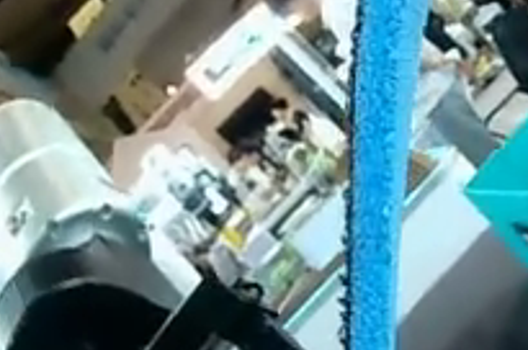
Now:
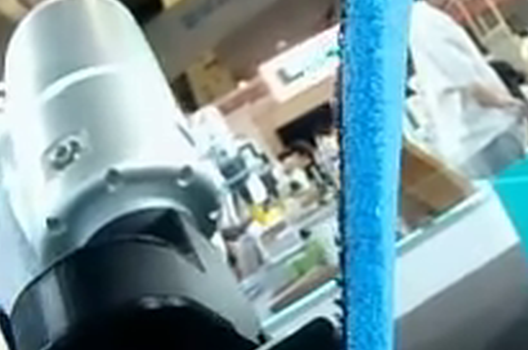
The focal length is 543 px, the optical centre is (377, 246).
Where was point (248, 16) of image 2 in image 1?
[160, 23]
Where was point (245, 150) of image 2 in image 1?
[202, 176]
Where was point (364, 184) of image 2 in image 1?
moved
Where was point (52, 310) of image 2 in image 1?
moved
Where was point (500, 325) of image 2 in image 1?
[502, 319]
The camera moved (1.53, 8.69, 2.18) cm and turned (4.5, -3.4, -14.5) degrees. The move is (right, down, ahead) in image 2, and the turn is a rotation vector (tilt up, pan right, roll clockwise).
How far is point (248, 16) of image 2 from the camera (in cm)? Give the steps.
Same point in image 1: (160, 23)
Lens distortion: too large to triangulate
Estimated depth ≈ 645.9 cm
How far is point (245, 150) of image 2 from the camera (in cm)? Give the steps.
Same point in image 1: (202, 176)
Lens distortion: too large to triangulate
Estimated depth ≈ 160.3 cm
